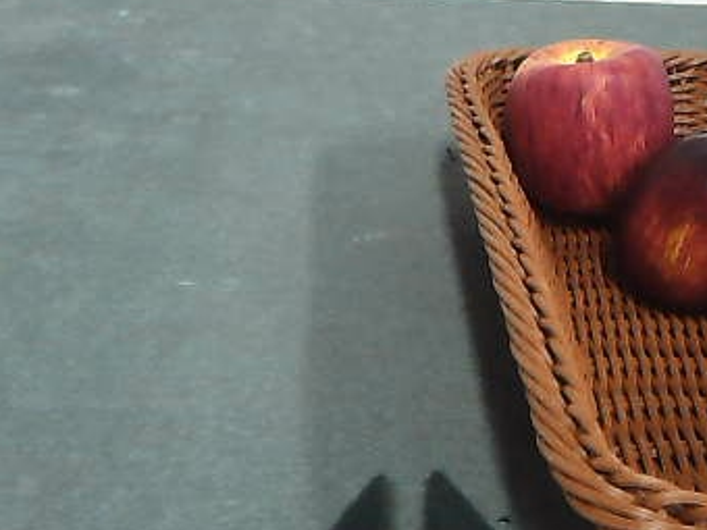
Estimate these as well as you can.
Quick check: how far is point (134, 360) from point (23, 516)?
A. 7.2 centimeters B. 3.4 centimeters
A.
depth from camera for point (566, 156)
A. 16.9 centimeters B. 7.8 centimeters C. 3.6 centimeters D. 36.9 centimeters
D.
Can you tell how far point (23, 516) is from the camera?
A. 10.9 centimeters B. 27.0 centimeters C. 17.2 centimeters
B.
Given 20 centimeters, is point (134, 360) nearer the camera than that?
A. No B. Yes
A.
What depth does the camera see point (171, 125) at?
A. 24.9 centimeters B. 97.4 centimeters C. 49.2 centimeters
C.
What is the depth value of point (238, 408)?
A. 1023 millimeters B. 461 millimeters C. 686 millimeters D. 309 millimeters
D.
